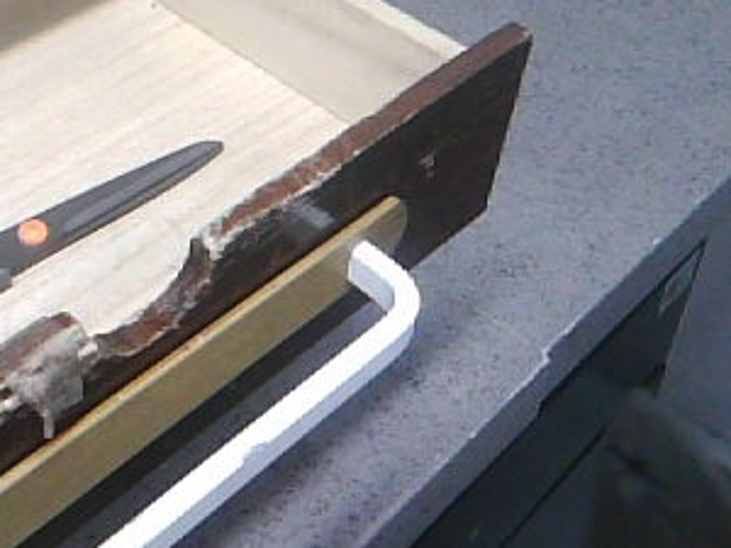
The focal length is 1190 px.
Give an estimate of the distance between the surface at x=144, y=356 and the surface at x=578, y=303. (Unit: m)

0.286 meters.

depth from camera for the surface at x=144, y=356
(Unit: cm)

30.0 centimeters.

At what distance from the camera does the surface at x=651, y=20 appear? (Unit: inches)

27.7 inches.

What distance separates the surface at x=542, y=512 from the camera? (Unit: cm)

69.6 centimeters.

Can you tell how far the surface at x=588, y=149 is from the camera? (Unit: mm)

620 millimeters.

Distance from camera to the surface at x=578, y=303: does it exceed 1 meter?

No.

